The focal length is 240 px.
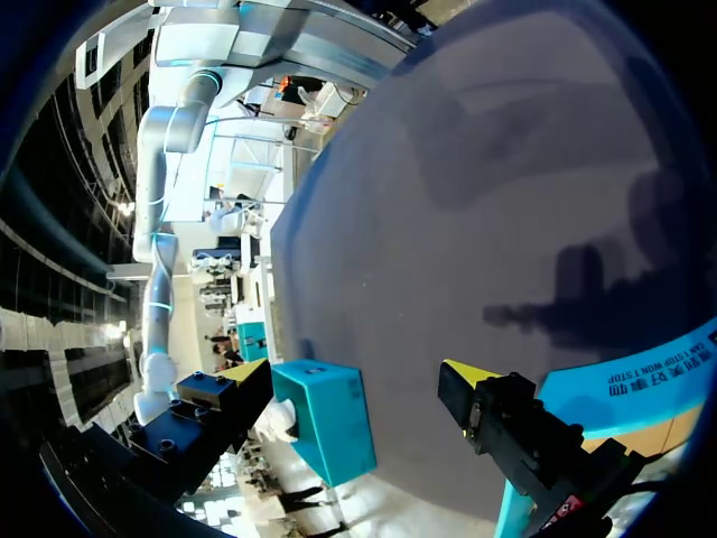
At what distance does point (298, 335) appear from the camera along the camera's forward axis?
0.86 metres

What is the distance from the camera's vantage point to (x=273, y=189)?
337.1cm

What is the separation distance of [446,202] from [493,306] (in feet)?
0.56

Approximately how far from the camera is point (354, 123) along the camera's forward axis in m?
0.53

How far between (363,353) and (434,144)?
0.45 meters

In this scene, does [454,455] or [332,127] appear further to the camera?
[332,127]

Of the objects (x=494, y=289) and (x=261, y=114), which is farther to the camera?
(x=261, y=114)

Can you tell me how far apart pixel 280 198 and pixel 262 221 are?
4.116 feet

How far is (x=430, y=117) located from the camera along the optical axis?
1.104ft

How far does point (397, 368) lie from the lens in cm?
42.8

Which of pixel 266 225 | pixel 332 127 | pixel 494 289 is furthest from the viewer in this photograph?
pixel 266 225

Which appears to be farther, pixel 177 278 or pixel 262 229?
pixel 177 278

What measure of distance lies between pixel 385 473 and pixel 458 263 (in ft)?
1.79

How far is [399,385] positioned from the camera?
423mm

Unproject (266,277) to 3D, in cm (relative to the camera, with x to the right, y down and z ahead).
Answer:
(-62.4, 1.9, 155.7)

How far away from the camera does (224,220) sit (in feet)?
11.41

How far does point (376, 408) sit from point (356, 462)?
0.551 feet

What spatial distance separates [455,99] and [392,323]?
0.42 meters

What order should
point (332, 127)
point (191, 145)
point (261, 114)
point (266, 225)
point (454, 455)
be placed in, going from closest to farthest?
point (454, 455), point (191, 145), point (332, 127), point (261, 114), point (266, 225)

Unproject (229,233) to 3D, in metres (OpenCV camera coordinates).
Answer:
(-2.439, -0.785, 4.037)

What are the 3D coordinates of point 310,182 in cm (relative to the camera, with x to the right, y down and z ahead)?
(-15.3, -31.2, 74.8)

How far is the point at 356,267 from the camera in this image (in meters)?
0.53

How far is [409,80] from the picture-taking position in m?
0.36
